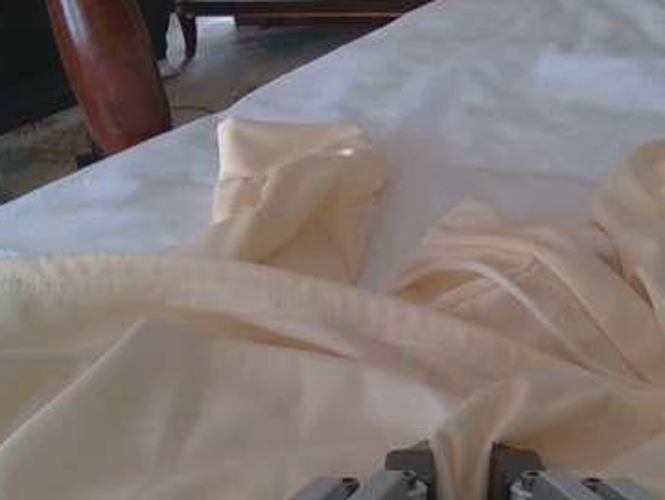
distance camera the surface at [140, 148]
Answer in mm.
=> Approx. 645 millimetres.
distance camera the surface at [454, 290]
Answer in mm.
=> Approx. 339 millimetres.
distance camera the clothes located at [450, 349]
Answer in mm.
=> Approx. 283 millimetres.
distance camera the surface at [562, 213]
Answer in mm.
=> Approx. 419 millimetres.
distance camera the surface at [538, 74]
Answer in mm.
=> Approx. 657 millimetres.
